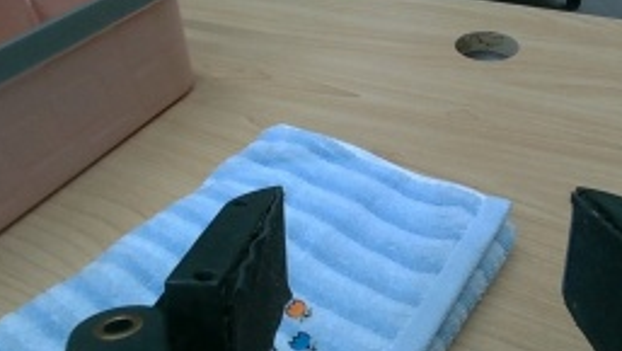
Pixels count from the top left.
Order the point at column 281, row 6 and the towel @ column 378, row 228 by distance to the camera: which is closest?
The towel @ column 378, row 228.
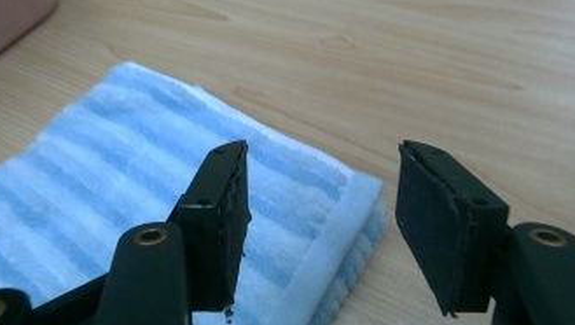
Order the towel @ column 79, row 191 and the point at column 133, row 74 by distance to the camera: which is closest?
The towel @ column 79, row 191.
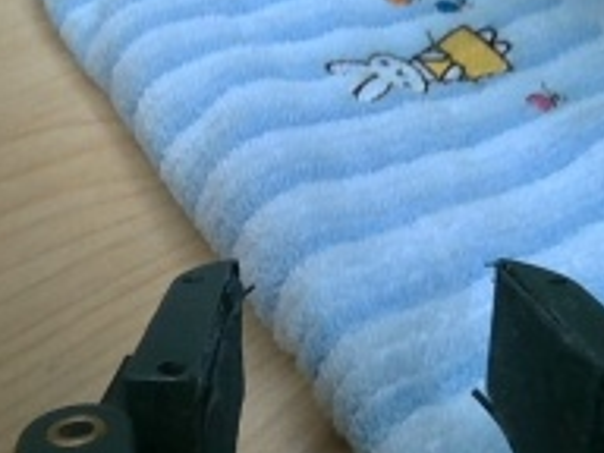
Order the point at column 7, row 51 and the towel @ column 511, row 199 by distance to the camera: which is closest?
The towel @ column 511, row 199.
